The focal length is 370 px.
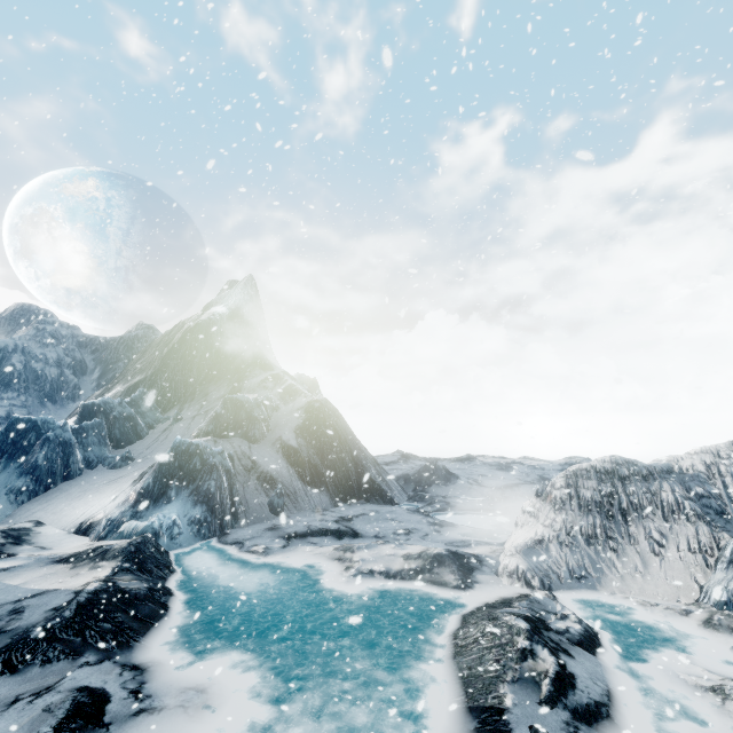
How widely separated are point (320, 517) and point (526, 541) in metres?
14.6

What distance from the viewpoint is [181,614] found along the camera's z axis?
12.7m

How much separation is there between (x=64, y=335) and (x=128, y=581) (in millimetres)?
84707

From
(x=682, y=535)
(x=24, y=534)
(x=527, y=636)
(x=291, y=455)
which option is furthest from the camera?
(x=291, y=455)

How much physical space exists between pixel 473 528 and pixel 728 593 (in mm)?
14793

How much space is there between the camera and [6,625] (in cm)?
1042

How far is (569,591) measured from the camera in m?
14.7

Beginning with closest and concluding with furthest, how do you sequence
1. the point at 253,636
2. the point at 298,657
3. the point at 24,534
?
the point at 298,657, the point at 253,636, the point at 24,534

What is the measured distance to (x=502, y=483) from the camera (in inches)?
1754

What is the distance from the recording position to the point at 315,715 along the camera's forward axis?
8273 millimetres

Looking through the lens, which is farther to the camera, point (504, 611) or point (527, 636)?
point (504, 611)

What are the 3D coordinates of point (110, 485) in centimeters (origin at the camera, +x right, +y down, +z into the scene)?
(-1940, 899, 2778)

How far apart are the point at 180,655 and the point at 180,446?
18.9 meters

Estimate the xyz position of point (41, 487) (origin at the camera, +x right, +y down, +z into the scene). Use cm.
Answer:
(-2384, 887, 2691)

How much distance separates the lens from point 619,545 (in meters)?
16.5

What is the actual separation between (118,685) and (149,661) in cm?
132

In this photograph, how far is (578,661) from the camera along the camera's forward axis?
9.38 metres

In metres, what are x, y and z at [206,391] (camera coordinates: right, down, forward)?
(-19.78, 3.05, 45.38)

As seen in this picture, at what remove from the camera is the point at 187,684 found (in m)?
8.94

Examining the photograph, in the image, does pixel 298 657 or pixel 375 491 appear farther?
pixel 375 491

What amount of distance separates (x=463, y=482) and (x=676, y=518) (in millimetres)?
28824

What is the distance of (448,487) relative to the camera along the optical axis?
4381cm
